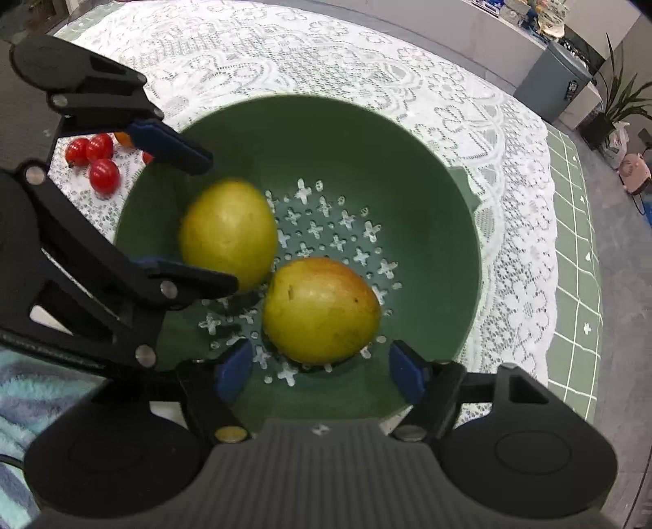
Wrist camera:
the point at x=556, y=272 range from camera: 26 cm
the point at x=174, y=145 range from camera: 14 cm
the point at x=344, y=133 range from camera: 19 cm
the point at x=340, y=60 range from camera: 32 cm
the point at x=496, y=184 range from camera: 28 cm
the point at x=525, y=280 range from camera: 25 cm
the point at x=547, y=224 z-depth: 28 cm
